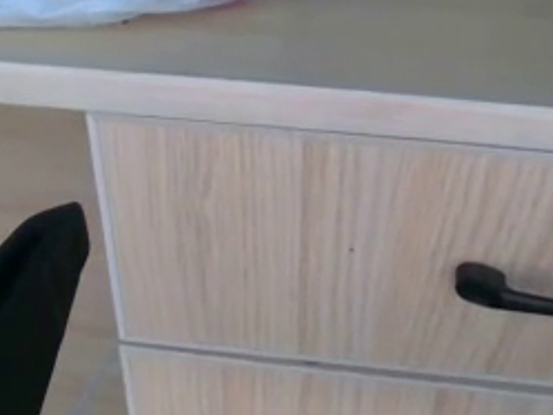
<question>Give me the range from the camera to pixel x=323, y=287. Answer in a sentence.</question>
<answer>Looking through the camera, pixel x=323, y=287 is about 34.5cm away.</answer>
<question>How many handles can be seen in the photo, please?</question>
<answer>One</answer>
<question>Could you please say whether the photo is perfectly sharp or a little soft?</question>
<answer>A little soft</answer>
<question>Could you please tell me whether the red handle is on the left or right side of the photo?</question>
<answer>It's on the right, but it's black.</answer>
